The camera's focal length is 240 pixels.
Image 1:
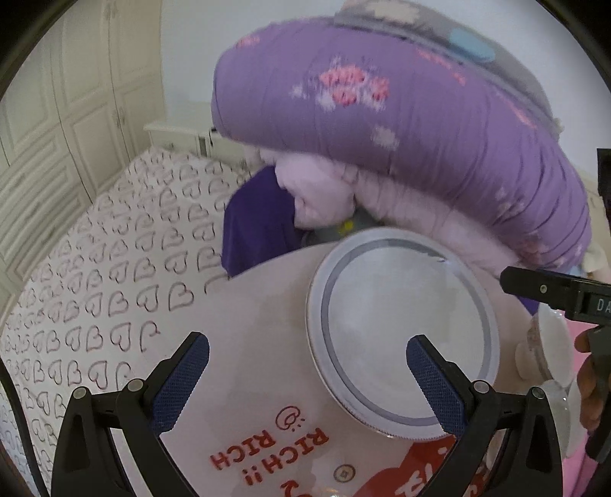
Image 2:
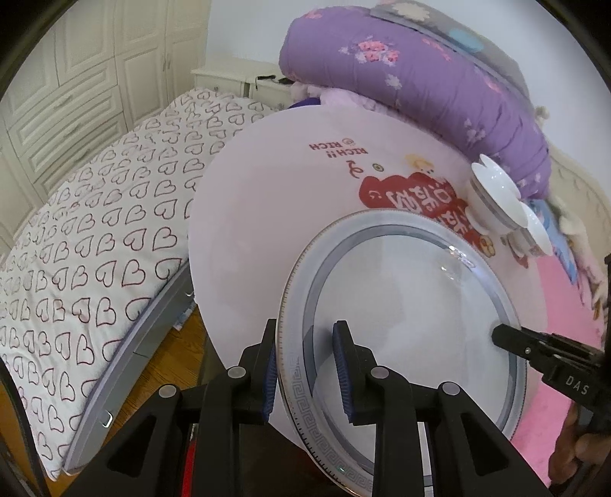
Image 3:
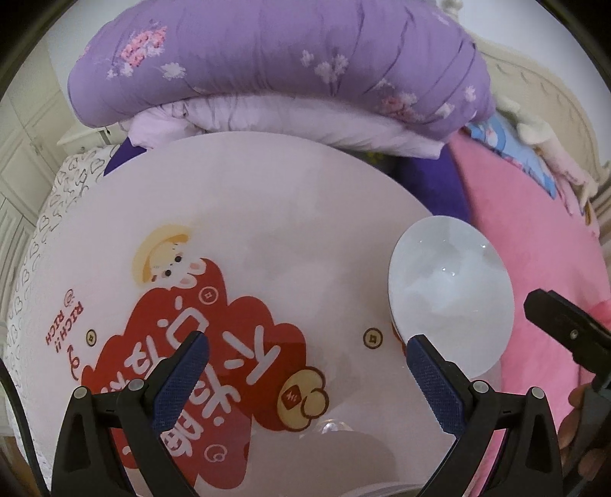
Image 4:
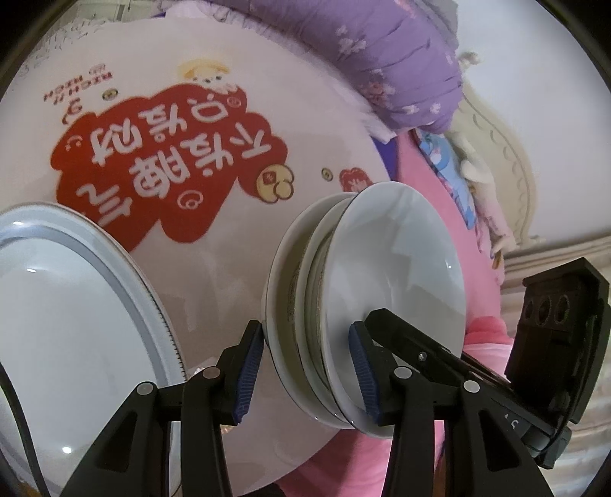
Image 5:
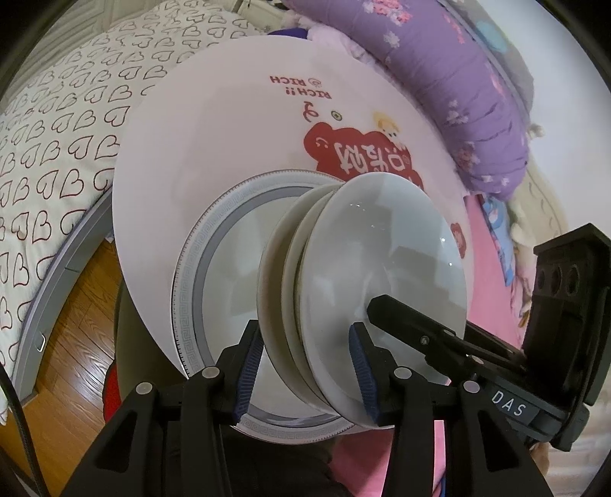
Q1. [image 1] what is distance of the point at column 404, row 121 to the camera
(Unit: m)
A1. approximately 0.173 meters

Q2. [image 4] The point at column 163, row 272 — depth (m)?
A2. approximately 0.170 meters

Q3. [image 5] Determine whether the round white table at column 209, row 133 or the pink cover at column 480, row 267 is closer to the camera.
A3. the round white table

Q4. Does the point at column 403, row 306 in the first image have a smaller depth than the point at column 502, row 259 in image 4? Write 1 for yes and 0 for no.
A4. 1

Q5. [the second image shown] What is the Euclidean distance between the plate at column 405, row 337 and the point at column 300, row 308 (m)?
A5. approximately 0.081 meters

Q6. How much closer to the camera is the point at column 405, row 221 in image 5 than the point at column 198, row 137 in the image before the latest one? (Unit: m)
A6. 0.056 meters

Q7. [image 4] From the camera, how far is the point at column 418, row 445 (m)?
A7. approximately 0.043 meters

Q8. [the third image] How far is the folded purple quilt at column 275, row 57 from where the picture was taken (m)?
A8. approximately 0.309 meters

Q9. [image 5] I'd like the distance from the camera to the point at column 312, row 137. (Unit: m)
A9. approximately 0.254 meters

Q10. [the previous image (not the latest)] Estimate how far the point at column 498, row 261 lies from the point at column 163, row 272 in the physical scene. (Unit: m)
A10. approximately 1.882 meters

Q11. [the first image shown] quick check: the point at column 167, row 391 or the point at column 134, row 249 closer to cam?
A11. the point at column 167, row 391

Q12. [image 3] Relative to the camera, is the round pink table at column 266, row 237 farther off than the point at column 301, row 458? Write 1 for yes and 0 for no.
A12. 1

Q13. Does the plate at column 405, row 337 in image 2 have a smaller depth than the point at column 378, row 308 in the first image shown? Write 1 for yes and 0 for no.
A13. 1

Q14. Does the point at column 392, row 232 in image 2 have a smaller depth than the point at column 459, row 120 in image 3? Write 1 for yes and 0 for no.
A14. 1

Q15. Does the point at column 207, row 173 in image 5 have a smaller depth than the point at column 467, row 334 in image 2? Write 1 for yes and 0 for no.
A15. 0

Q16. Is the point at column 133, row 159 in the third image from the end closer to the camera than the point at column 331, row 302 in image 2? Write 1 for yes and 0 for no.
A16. 0

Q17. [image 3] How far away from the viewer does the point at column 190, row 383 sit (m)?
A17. approximately 0.082 meters

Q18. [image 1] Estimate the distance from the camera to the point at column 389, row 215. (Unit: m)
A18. approximately 0.338 meters

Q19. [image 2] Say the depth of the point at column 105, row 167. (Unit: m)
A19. approximately 0.668 meters

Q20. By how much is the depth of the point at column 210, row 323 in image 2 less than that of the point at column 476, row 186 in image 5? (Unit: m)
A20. 0.349 meters

